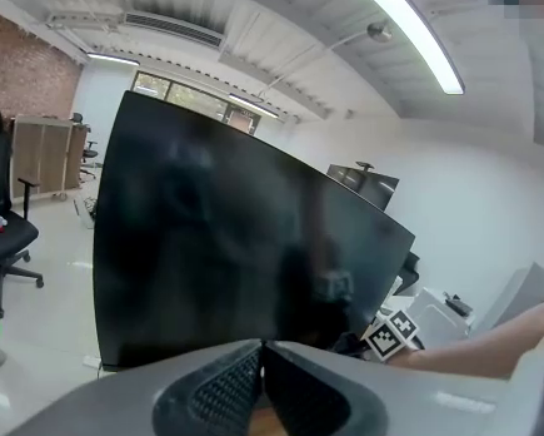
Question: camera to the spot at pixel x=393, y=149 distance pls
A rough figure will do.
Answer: roughly 230 cm

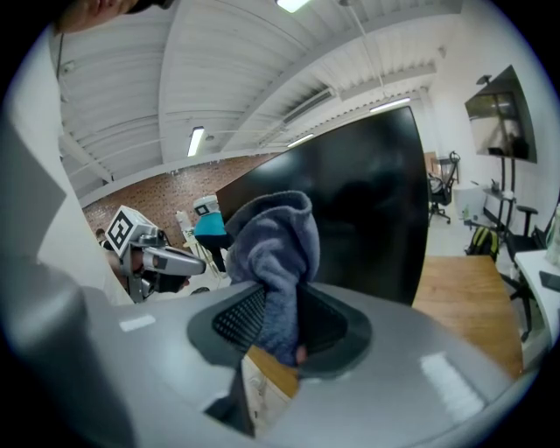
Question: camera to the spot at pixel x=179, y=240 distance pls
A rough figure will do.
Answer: roughly 301 cm

